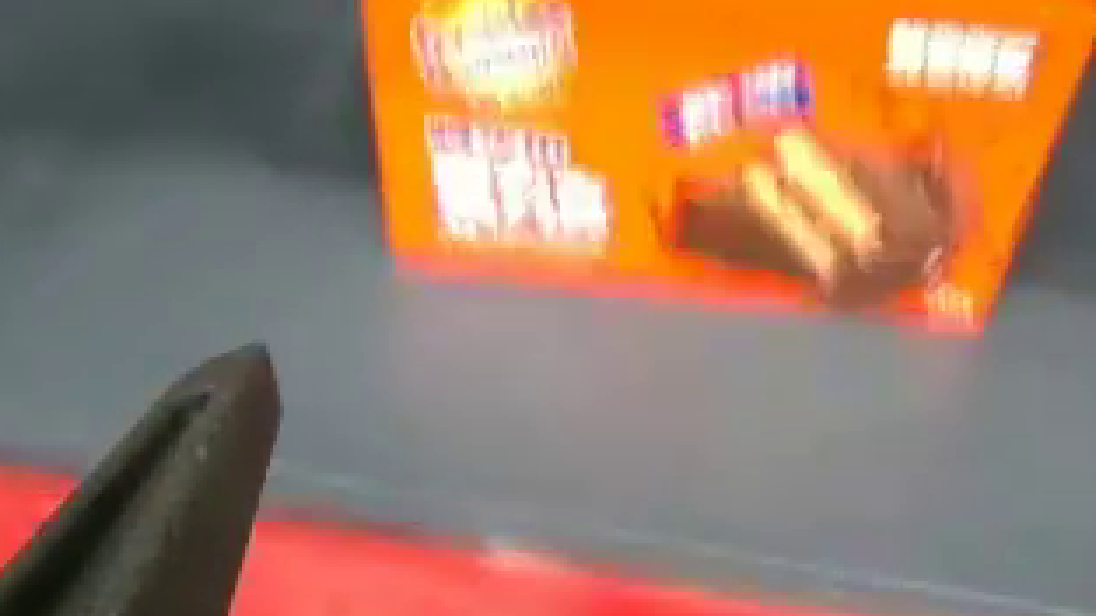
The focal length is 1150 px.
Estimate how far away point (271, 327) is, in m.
0.310
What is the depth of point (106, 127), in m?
0.365
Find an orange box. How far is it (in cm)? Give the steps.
Position in the image: (723, 89)
Edges: (365, 46), (1056, 133)
Size in the image = √((1056 − 365)² + (133 − 46)²) = 696 px
True size ≈ 17.5 cm
Depth = focal length × true size / size in the image = 1150 × 17.5 / 696 = 28.9 cm
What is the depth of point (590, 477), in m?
0.284
